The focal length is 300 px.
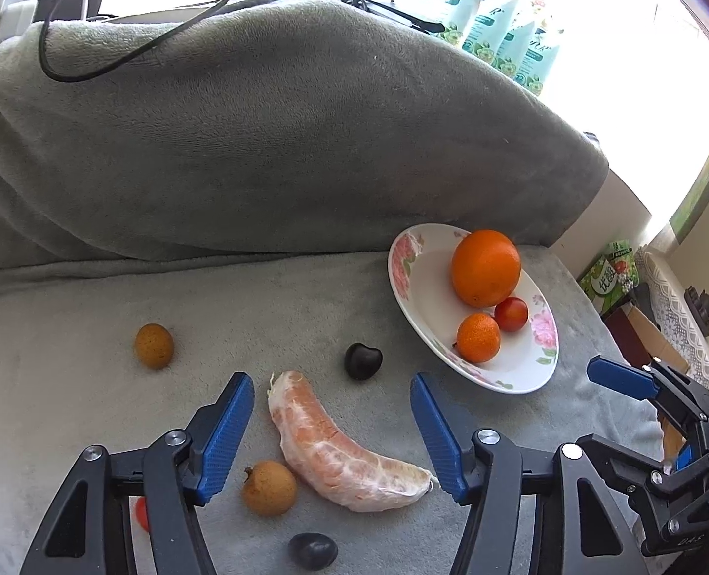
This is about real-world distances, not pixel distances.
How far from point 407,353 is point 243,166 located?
0.552 ft

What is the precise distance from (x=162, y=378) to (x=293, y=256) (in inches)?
5.60

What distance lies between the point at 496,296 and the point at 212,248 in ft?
0.76

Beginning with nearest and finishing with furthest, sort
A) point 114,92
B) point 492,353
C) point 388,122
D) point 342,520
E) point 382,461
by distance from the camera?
point 114,92
point 342,520
point 382,461
point 388,122
point 492,353

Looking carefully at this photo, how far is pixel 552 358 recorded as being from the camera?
0.713 ft

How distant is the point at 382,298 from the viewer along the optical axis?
0.24 meters

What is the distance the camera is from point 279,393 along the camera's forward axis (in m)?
0.15

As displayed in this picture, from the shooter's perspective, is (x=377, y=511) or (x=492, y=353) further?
(x=492, y=353)

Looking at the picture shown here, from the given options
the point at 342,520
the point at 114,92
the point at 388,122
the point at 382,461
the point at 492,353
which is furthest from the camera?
the point at 492,353

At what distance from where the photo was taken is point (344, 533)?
12.4 cm

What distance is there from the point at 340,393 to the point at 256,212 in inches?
5.27

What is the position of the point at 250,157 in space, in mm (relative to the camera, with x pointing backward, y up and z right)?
(-156, 76, -58)

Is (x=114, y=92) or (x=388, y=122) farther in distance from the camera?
(x=388, y=122)

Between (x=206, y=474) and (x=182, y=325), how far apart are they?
0.14 metres

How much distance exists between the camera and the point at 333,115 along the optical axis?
0.15 metres

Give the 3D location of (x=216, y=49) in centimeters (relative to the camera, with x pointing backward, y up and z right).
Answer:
(-9.6, 11.0, -6.0)

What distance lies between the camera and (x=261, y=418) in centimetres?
15.6

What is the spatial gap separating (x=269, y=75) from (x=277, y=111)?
0.02 meters

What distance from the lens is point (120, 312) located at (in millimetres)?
166

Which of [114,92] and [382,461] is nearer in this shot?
[114,92]

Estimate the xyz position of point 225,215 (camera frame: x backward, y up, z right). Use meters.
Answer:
(-0.190, 0.050, -0.087)

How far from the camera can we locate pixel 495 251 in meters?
0.23

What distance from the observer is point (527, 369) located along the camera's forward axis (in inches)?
8.41
